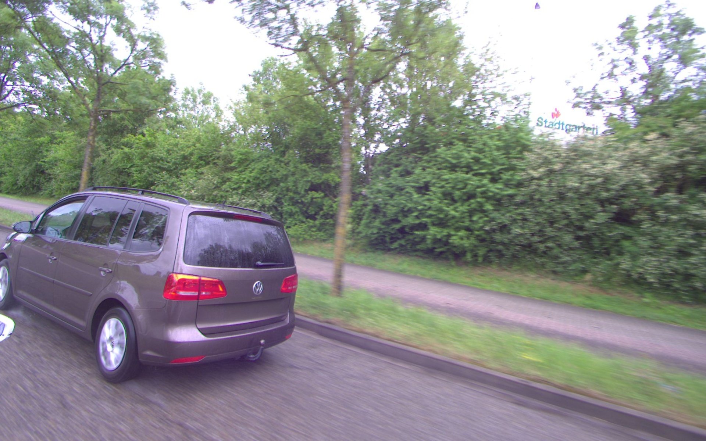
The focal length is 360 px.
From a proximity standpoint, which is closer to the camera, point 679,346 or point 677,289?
point 679,346

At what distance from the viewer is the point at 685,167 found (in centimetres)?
1018

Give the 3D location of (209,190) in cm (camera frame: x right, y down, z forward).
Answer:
(-735, -193, 1834)

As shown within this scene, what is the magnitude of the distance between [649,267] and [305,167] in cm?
1224

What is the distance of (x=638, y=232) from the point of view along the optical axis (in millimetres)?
10590

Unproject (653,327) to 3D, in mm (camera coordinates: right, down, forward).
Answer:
(6372, 1998, 7743)

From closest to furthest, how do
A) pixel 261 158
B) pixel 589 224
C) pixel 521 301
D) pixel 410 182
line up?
pixel 521 301, pixel 589 224, pixel 410 182, pixel 261 158

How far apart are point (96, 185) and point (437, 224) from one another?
21.4 meters

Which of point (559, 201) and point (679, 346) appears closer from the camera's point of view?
point (679, 346)

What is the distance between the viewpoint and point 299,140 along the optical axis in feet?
54.0

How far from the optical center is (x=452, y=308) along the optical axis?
289 inches

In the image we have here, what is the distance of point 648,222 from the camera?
960cm

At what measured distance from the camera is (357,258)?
13.2 meters

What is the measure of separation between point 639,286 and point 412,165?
7.84 m

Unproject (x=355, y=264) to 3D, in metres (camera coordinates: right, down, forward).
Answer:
(0.02, 1.14, 12.58)

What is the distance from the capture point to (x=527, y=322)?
6902 mm

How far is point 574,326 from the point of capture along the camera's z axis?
6.98m

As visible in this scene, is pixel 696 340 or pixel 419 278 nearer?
pixel 696 340

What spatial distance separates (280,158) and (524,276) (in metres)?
12.0

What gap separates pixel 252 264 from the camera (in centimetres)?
391

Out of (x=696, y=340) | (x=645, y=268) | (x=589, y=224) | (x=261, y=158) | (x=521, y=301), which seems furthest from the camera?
(x=261, y=158)

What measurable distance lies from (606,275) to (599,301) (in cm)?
142

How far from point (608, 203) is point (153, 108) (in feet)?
47.4
